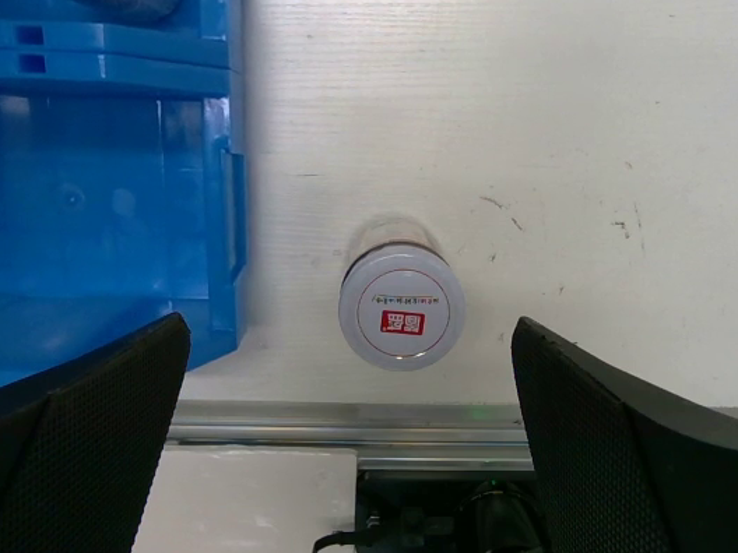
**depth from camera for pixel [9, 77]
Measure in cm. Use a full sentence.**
Relative to the camera, pixel [9, 77] sits at a depth of 22.0 cm.

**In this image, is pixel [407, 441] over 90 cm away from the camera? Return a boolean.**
False

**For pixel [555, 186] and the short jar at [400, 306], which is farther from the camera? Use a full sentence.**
In terms of distance to the camera, between pixel [555, 186] and the short jar at [400, 306] the larger belongs to pixel [555, 186].

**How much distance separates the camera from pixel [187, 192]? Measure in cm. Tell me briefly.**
The distance from the camera to pixel [187, 192] is 34.1 cm.

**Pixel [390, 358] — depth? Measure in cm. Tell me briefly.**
The camera is separated from pixel [390, 358] by 27.0 cm.

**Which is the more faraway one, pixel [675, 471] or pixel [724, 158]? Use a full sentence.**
Of pixel [675, 471] and pixel [724, 158], the one farther from the camera is pixel [724, 158].

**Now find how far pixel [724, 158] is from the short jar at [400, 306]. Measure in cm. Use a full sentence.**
The distance from the short jar at [400, 306] to pixel [724, 158] is 23.7 cm.

